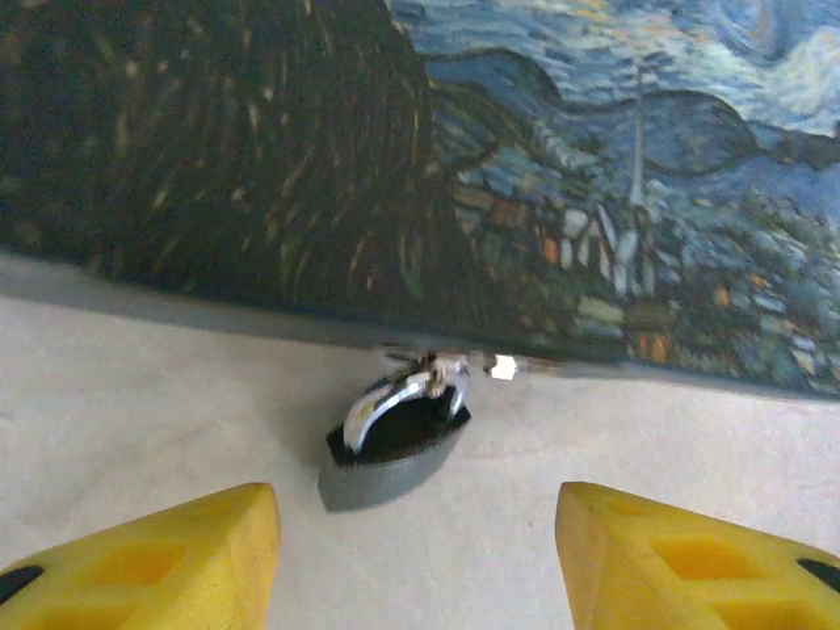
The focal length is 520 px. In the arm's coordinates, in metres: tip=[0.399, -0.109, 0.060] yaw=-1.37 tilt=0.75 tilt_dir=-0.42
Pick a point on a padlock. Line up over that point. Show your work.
Padlock: at (394, 446)
Spot straight below the gripper: (376, 494)
Error right in the picture ≈ 0.001 m
Error up in the picture ≈ 0.010 m
Picture right, in the arm's axes = (cos(yaw), sin(yaw)) = (cos(-1.37), sin(-1.37)) = (0.199, -0.980)
Picture up, in the arm's axes = (-sin(yaw), cos(yaw)) = (0.980, 0.199)
Move = error right × picture right + error up × picture up = 0.001 × (0.199, -0.980) + 0.010 × (0.980, 0.199) = (0.010, 0.001) m
New position = tip + move = (0.399, -0.109) + (0.010, 0.001) = (0.409, -0.108) m
Distance to move = √(0.010² + 0.001²) = 0.010 m
Lined up already (within 0.02 m)? 0.010 < 0.02, so yes
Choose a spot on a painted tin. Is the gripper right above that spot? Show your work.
Painted tin: at (525, 171)
Spot straight below the gripper: (376, 494)
Error right in the picture ≈ -0.003 m
Error up in the picture ≈ 0.050 m
Picture right, in the arm's axes = (cos(yaw), sin(yaw)) = (cos(-1.37), sin(-1.37)) = (0.199, -0.980)
Picture up, in the arm's axes = (-sin(yaw), cos(yaw)) = (0.980, 0.199)
Move = error right × picture right + error up × picture up = -0.003 × (0.199, -0.980) + 0.050 × (0.980, 0.199) = (0.048, 0.013) m
New position = tip + move = (0.399, -0.109) + (0.048, 0.013) = (0.447, -0.096) m
Distance to move = √(0.048² + 0.013²) = 0.050 m
Lined up (within 0.02 m)? 0.050 ≥ 0.02, so no
